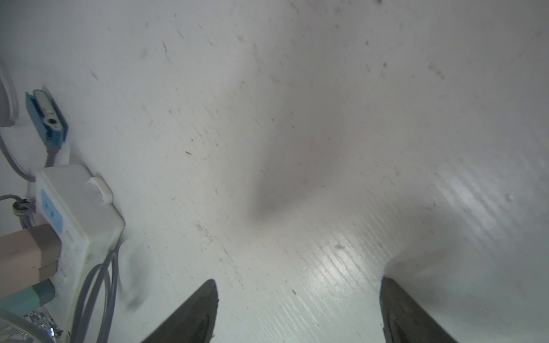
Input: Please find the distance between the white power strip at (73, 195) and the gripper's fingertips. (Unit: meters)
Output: 0.224 meters
